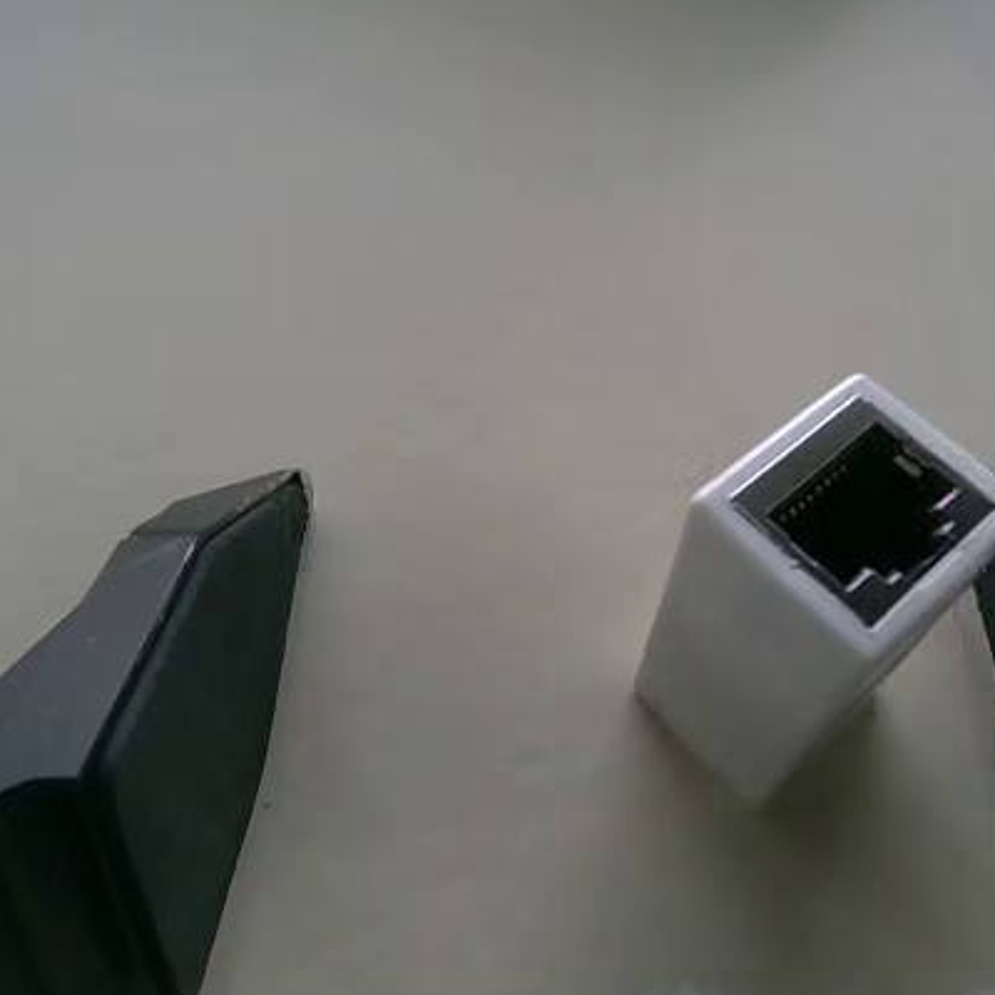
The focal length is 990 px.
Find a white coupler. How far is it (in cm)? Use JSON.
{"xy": [814, 578], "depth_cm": 7.4}
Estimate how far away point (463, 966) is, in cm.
8.4
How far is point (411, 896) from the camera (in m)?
0.087
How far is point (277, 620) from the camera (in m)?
0.087
